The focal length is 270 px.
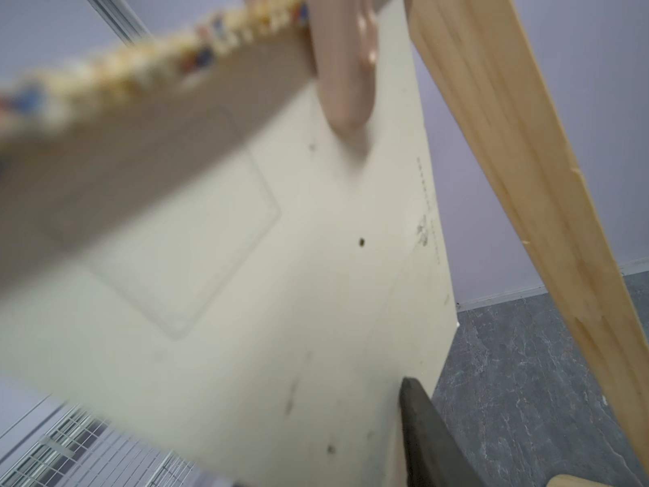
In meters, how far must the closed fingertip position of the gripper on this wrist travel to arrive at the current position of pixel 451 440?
0.037

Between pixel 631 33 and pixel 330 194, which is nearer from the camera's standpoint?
pixel 330 194

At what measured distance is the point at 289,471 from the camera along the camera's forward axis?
59 millimetres

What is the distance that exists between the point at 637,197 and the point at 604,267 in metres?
0.455

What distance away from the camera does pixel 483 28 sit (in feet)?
0.252

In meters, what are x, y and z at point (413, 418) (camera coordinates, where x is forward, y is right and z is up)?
(0.073, 0.025, -0.045)

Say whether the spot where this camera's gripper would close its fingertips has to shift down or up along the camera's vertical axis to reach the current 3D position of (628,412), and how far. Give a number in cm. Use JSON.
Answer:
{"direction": "down", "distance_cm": 4.5}

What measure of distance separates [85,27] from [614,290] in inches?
35.13

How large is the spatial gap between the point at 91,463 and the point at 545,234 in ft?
1.833

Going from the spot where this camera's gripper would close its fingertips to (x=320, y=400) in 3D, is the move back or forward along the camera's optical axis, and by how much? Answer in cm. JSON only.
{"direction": "back", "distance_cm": 3.1}

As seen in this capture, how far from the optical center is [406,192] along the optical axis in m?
0.092

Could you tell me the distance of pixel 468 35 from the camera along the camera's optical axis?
0.080 meters

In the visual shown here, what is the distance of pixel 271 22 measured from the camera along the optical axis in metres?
0.048

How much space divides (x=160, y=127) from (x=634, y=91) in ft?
1.773

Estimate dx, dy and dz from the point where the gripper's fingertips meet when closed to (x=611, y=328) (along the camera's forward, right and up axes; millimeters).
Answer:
(23, 128, 11)

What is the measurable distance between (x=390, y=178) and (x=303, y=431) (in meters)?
0.067

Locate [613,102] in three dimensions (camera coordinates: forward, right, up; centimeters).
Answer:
(33.0, 39.4, 18.1)

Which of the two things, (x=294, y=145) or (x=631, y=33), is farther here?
(x=631, y=33)

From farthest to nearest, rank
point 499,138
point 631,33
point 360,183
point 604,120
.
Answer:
point 604,120 → point 631,33 → point 499,138 → point 360,183

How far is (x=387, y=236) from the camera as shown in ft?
0.277

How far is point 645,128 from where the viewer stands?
328mm

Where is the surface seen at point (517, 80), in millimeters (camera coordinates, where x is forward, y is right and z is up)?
(80, 62, 48)

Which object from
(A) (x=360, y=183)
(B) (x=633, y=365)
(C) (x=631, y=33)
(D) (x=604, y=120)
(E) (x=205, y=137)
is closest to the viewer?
(E) (x=205, y=137)

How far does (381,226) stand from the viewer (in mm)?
82

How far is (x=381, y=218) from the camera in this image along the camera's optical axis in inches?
3.23

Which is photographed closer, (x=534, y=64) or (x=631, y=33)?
(x=534, y=64)

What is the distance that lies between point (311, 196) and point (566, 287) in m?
0.131
